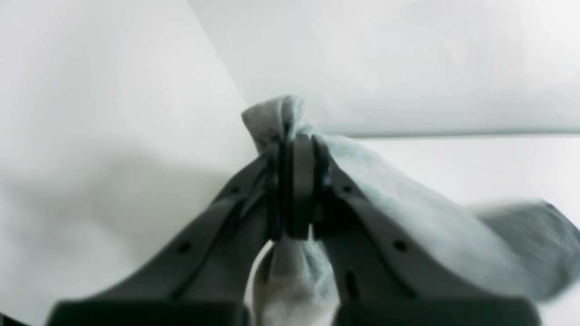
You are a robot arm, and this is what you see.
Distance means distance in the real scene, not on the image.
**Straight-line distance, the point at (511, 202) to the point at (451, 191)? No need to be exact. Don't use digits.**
Ninety-six millimetres.

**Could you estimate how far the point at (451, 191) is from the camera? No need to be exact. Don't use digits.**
Five hundred two millimetres.

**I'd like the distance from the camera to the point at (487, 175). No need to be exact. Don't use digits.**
Four hundred ninety-six millimetres.

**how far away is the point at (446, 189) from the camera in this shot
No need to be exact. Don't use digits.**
Five hundred ten millimetres.

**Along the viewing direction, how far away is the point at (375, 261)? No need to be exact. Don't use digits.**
Sixty-three millimetres.

